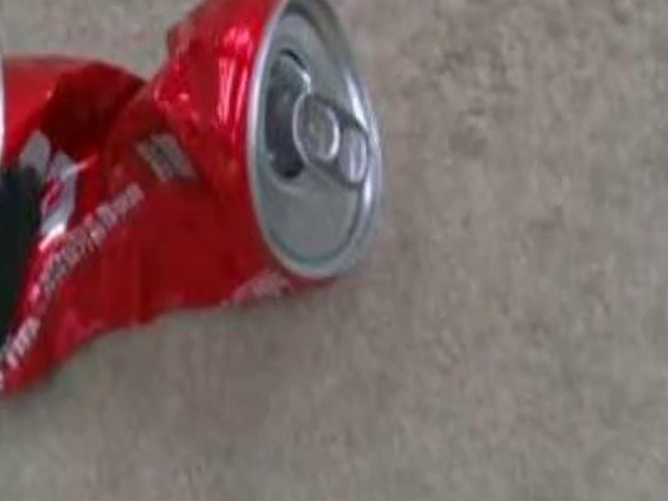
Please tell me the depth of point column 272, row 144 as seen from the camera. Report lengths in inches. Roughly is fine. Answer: 7 in
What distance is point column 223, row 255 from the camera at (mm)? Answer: 213 mm
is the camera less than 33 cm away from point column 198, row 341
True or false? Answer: true
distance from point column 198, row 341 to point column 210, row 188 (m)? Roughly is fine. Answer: 0.05 m
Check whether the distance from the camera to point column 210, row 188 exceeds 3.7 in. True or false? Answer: true
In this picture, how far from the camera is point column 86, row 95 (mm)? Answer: 212 mm
